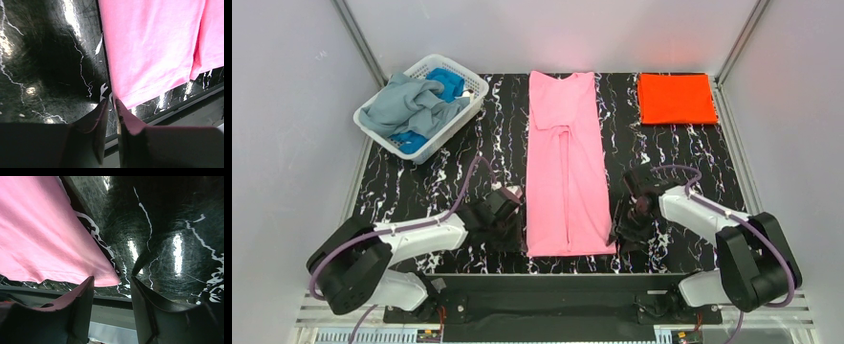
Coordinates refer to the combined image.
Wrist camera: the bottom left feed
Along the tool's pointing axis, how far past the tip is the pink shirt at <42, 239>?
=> 0.7 inches.
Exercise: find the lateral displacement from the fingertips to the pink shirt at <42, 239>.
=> Left: 2.6 inches.
